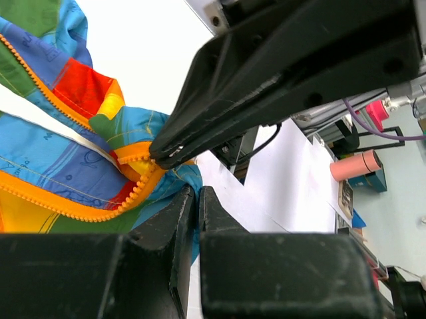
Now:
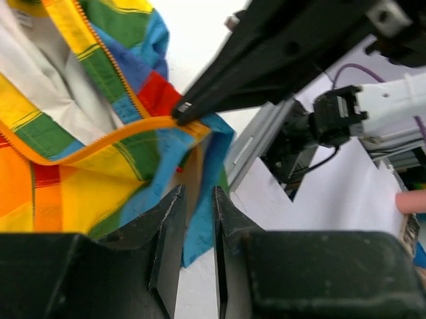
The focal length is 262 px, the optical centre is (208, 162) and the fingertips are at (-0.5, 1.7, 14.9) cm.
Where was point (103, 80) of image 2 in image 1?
[2, 73]
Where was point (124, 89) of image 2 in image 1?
[34, 83]
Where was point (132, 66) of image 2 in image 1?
[41, 55]
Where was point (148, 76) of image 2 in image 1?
[64, 65]
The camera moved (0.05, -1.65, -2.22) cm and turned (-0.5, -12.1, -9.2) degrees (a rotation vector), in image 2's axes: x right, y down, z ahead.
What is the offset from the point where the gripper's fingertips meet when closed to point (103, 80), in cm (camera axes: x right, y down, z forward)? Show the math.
In image 1: (2, 73)
Lens distortion: small
Without the rotation = (2, 73) rotated by (0.5, 12.1, 9.2) degrees = (93, 57)
Parallax in y = 57 - 80 = -23 px
Pixels from centre = 57 - 162 = -105 px
Depth = (focal length · move down - pixels from centre · move ahead) / parallax = (262 · (-1.65) - (-105) · (-2.22)) / (-23) = (-432.3 - 233.1) / (-23) = -665.4 / (-23) = 28.9 cm
Right of the camera = (x - centre x) · depth / focal length = (103 - 208) · 28.9 / 262 = -11.6 cm
Down from the camera = (y - centre y) · depth / focal length = (80 - 162) · 28.9 / 262 = -9.0 cm
From the fingertips = (right, down, depth) - fingertips = (-11.6, -9.0, 28.9) - (-0.5, 1.7, 14.9) = (-11.1, -10.7, 14.0) cm
Between the fingers? no
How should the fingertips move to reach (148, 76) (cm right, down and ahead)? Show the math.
In image 1: (64, 65)
Lens distortion: small
Without the rotation = (64, 65) rotated by (0.5, 12.1, 9.2) degrees = (144, 54)
Parallax in y = 54 - 76 = -22 px
Pixels from centre = 54 - 162 = -108 px
Depth = (focal length · move down - pixels from centre · move ahead) / parallax = (262 · (-1.65) - (-108) · (-2.22)) / (-22) = (-432.3 - 239.76) / (-22) = -672.06 / (-22) = 30.5 cm
Right of the camera = (x - centre x) · depth / focal length = (148 - 208) · 30.5 / 262 = -7.0 cm
Down from the camera = (y - centre y) · depth / focal length = (76 - 162) · 30.5 / 262 = -10.0 cm
From the fingertips = (right, down, depth) - fingertips = (-7.0, -10.0, 30.5) - (-0.5, 1.7, 14.9) = (-6.5, -11.7, 15.6) cm
Between the fingers? no
